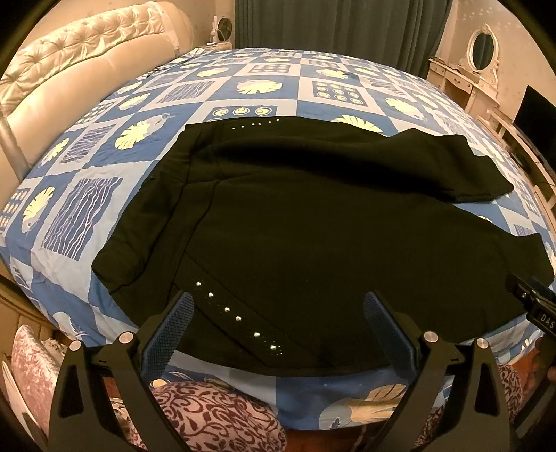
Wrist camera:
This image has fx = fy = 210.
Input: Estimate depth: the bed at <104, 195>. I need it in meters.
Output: Looks like 0.250m.
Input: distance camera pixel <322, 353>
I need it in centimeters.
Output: Pixel <322, 353> sits about 14.4cm away.
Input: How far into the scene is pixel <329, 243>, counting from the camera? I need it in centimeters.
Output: Around 20.3cm.
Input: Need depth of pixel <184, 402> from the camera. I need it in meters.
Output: Estimated at 0.127m.
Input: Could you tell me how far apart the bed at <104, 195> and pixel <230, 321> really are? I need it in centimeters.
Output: They're about 28.6cm apart.
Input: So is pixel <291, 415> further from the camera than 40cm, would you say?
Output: No.
